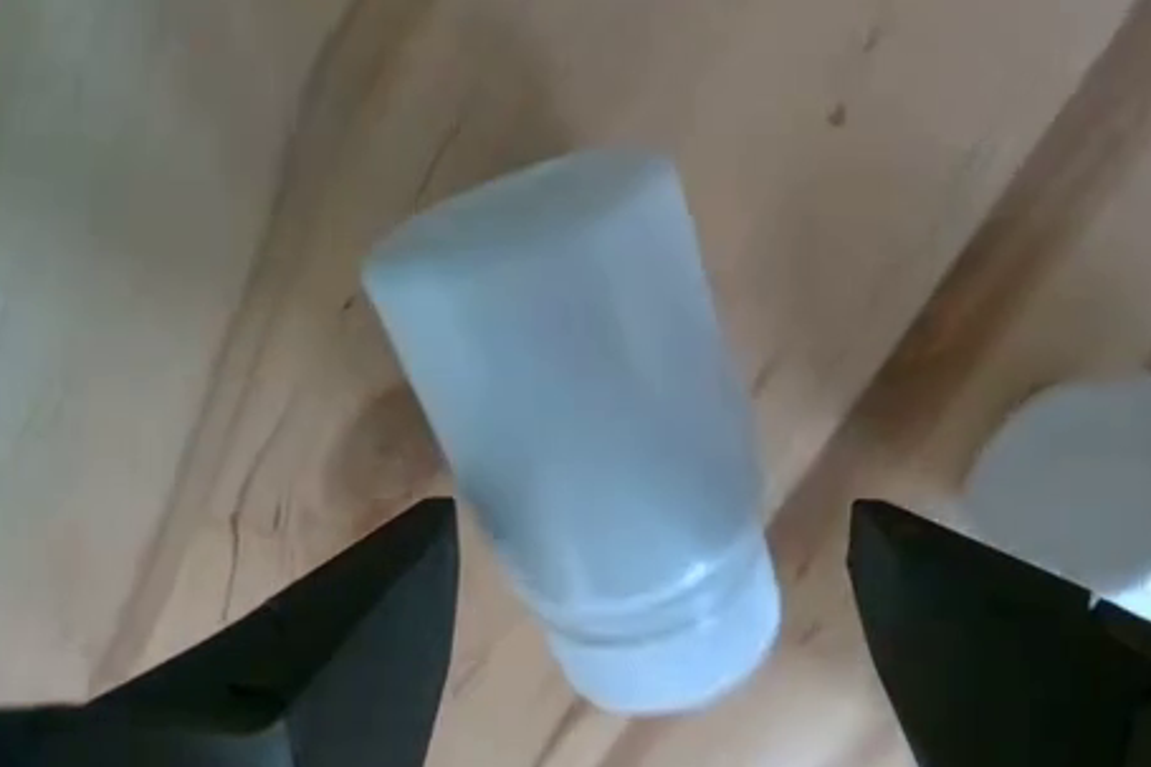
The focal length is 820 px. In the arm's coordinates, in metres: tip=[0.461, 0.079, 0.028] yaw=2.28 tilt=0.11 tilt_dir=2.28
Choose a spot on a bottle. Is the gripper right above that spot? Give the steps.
Bottle: at (537, 287)
Where the gripper would land: (666, 527)
Gap right in the picture ≈ -0.017 m
Gap up in the picture ≈ 0.036 m
Picture right, in the arm's axes = (cos(yaw), sin(yaw)) = (cos(2.28), sin(2.28)) = (-0.651, 0.759)
Picture up, in the arm's axes = (-sin(yaw), cos(yaw)) = (-0.759, -0.651)
Move = gap right × picture right + gap up × picture up = -0.017 × (-0.651, 0.759) + 0.036 × (-0.759, -0.651) = (-0.016, -0.036) m
New position = tip + move = (0.461, 0.079) + (-0.016, -0.036) = (0.445, 0.043) m
Distance to move = √((-0.016)² + (-0.036)²) = 0.039 m
Lined up (within 0.02 m)? 0.039 ≥ 0.02, so no
